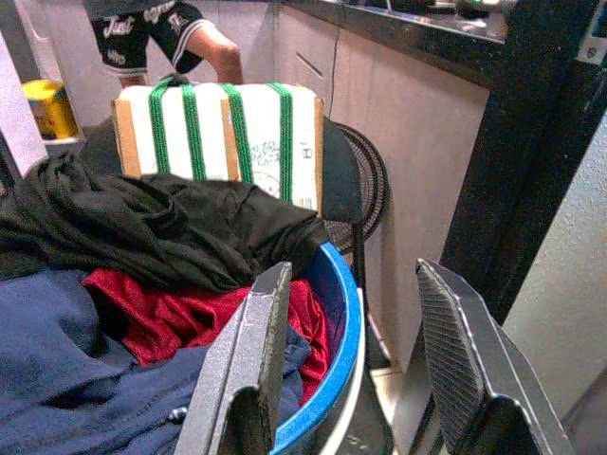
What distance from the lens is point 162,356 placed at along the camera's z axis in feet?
1.028

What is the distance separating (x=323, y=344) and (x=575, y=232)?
0.331m

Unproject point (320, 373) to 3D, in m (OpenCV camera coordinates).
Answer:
(0.011, 0.135, 0.353)

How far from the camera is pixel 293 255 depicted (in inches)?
16.49

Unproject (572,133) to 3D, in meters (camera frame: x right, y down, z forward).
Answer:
(0.268, -0.095, 0.391)

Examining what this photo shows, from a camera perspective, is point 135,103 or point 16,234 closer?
point 16,234

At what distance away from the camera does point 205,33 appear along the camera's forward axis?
116.4 cm

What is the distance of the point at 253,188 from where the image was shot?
1.505 ft

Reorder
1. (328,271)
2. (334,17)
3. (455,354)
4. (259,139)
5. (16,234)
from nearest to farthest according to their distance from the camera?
(455,354), (16,234), (328,271), (259,139), (334,17)

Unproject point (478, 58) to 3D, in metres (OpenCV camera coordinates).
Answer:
(0.242, -0.239, 0.546)

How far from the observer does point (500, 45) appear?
0.500 metres

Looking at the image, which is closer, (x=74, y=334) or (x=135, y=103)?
(x=74, y=334)

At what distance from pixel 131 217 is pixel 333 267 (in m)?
0.189

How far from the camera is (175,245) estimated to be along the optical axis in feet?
1.113

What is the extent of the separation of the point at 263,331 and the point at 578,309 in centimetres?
61.6

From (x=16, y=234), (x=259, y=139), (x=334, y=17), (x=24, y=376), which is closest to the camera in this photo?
(x=24, y=376)

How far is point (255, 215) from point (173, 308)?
134 millimetres

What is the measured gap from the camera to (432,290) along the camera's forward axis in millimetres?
98

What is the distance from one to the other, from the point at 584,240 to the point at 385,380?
0.604 m

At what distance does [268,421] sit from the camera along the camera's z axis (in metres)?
0.075

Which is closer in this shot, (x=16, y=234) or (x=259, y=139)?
(x=16, y=234)

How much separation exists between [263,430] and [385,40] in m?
0.885

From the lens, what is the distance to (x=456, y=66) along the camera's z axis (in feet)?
1.964
